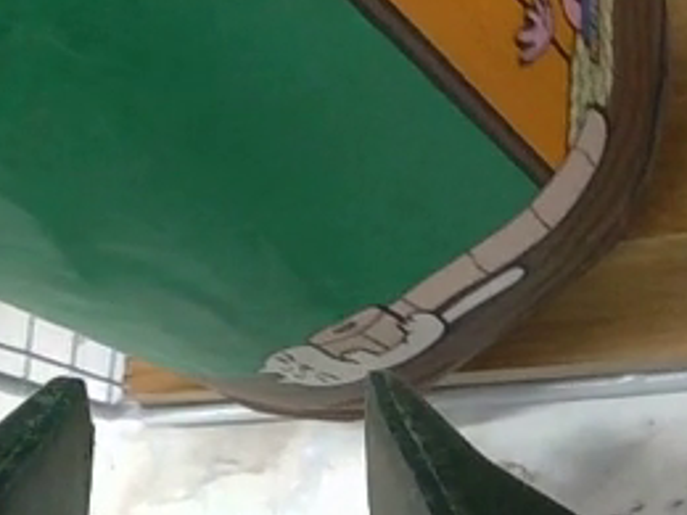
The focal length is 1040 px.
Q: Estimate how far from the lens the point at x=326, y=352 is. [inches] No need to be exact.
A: about 6 in
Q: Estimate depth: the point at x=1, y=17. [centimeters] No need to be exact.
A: about 9 cm
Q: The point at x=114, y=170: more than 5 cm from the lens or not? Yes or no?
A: yes
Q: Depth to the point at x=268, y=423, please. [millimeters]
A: about 214 mm
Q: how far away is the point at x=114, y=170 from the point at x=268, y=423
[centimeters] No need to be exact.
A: about 12 cm
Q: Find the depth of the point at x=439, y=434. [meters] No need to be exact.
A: about 0.12 m
